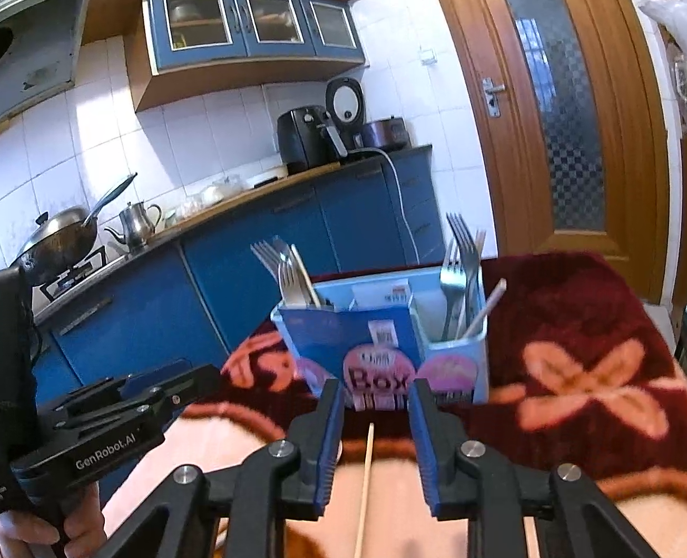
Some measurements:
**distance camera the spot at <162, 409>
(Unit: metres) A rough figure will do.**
about 0.14 metres

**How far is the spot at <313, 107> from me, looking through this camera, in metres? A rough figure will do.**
about 1.22 metres

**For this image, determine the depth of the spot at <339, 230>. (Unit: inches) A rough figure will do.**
about 44 inches

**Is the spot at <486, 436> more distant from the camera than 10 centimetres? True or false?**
true

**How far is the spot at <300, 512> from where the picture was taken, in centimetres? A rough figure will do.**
about 6 centimetres

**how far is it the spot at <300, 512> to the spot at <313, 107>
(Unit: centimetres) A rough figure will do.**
about 140 centimetres

